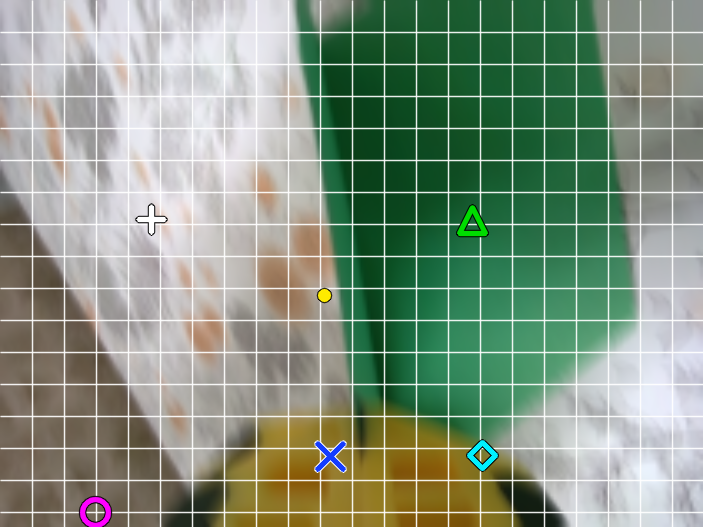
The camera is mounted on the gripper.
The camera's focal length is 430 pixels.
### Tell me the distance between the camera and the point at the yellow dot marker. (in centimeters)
About 20.1 cm

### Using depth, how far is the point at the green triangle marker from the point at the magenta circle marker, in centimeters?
About 70.8 cm

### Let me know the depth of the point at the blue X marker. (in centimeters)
About 6.9 cm

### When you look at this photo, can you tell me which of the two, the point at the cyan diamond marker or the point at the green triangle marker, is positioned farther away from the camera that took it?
The point at the green triangle marker

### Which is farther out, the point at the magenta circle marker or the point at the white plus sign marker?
The point at the magenta circle marker

